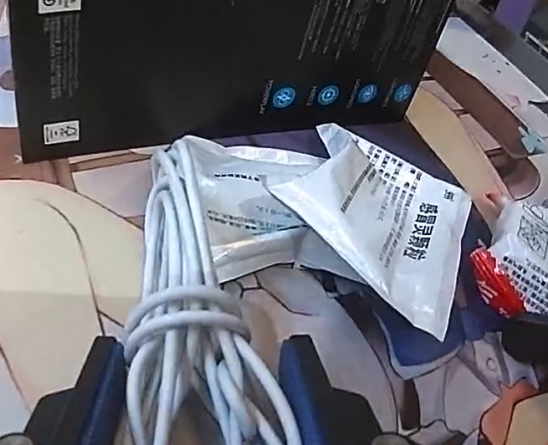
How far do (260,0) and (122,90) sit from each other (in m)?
0.055

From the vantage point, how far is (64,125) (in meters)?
0.162

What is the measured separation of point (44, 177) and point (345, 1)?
12.3cm

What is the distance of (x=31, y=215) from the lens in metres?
0.153

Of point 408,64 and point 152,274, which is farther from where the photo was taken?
point 408,64

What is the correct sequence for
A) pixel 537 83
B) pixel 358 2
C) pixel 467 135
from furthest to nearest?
pixel 537 83 → pixel 467 135 → pixel 358 2

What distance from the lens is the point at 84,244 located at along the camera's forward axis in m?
0.151

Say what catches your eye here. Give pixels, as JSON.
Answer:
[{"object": "coiled white cable", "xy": [208, 398]}]

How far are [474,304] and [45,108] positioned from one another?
164mm

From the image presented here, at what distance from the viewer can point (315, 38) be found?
0.583ft

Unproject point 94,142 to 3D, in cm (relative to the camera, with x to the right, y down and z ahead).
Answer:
(-6.3, -2.9, 17.3)

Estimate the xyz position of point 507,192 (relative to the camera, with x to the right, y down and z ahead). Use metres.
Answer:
(0.113, -0.014, 0.230)

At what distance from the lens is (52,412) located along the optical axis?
7.7 centimetres

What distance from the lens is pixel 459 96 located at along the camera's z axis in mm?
283

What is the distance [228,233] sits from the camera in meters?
0.159

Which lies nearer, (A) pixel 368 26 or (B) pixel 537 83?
(A) pixel 368 26

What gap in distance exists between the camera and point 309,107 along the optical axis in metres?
0.206

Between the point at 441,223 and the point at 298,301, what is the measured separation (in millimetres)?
56
